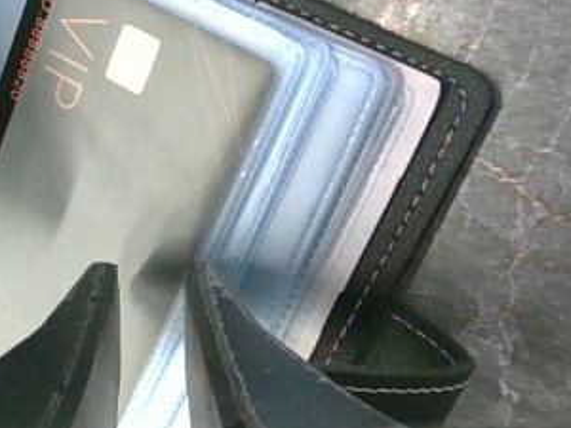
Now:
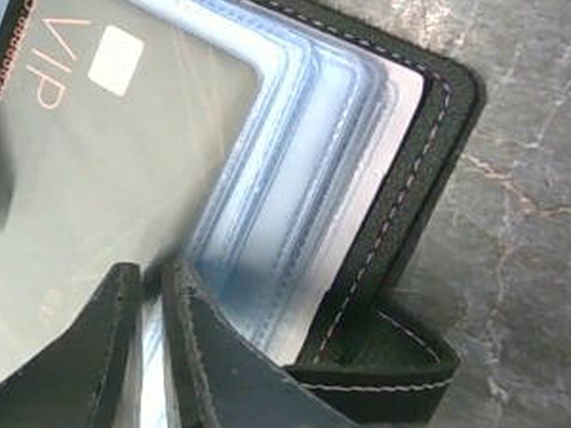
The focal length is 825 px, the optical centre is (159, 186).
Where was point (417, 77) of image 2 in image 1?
[434, 81]
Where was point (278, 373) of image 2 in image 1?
[314, 373]
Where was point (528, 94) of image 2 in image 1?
[542, 99]
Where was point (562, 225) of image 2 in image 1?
out of view
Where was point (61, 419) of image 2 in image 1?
on the gripper
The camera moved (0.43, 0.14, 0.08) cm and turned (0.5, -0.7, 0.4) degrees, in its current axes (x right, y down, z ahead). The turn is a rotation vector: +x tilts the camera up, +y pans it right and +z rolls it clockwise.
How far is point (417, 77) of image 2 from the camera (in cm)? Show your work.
Same point in image 1: (434, 81)
Lens distortion: small
Without the rotation = (434, 81) rotated by (-0.5, 0.7, -0.4) degrees = (444, 86)
Shift in x = 444 − 417 = 27 px
Pixels from centre = 444 − 159 = 285 px
Depth = (focal length × move right − pixels from centre × move ahead) / shift = (825 × 0.43 − 285 × 0.08) / 27 = (354.75 − 22.8) / 27 = 331.95 / 27 = 12.3 cm
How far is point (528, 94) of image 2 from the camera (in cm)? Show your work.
Same point in image 1: (542, 99)
Lens distortion: small
Without the rotation = (542, 99) rotated by (-0.5, 0.7, -0.4) degrees = (553, 103)
Shift in x = 553 − 528 = 25 px
Pixels from centre = 553 − 159 = 394 px
Depth = (focal length × move right − pixels from centre × move ahead) / shift = (825 × 0.43 − 394 × 0.08) / 25 = (354.75 − 31.52) / 25 = 323.23 / 25 = 12.9 cm
